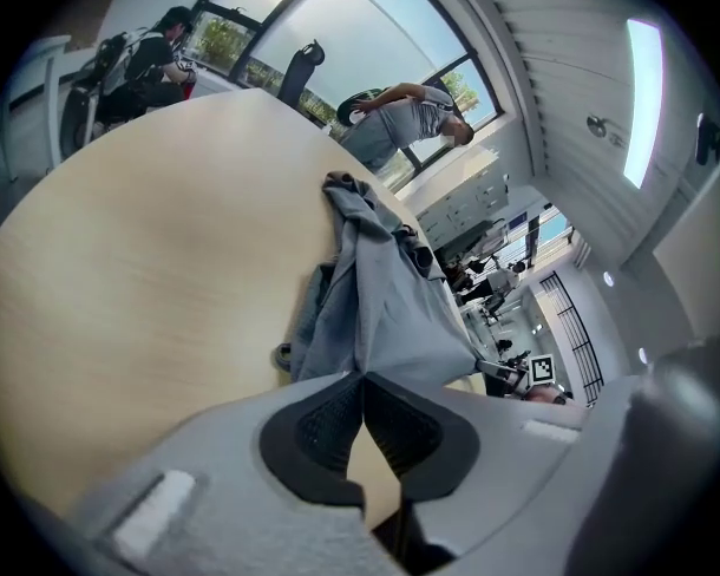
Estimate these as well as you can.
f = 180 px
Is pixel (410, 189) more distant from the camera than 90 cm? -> yes
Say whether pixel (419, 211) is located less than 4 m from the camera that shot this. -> yes
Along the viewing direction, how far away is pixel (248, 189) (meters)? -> Somewhere near 0.172 m.
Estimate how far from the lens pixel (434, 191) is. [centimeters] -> 192.9 cm from the camera.
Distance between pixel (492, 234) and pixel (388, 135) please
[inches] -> 104.4 in
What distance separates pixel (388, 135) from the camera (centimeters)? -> Roughly 106.5 cm.
